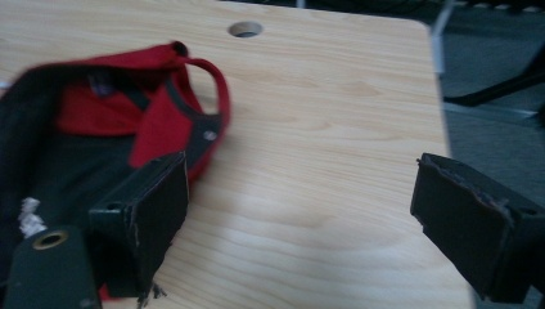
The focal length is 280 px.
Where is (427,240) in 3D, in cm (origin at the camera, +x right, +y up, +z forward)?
(11.0, -6.1, 19.7)

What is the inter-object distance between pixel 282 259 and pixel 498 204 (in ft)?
0.482

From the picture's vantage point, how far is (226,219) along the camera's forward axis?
0.687 ft

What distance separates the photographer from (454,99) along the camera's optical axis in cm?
116.7

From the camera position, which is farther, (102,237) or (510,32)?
(510,32)

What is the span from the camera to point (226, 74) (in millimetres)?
328

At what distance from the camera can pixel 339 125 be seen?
271 millimetres

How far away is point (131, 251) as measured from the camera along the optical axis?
0.064 meters

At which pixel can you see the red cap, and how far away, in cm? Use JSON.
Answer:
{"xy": [127, 116], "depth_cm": 25.7}

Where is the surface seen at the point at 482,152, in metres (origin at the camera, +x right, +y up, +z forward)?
(0.763, 0.005, 1.004)

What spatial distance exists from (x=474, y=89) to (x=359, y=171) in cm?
132.8

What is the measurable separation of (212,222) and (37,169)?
0.152 m

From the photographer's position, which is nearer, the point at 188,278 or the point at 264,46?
the point at 188,278

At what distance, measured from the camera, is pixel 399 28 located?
15.46 inches

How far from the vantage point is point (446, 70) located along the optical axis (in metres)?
1.324

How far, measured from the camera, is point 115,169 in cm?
22.5

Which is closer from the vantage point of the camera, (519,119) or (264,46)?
(264,46)

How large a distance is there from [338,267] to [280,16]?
1.224ft
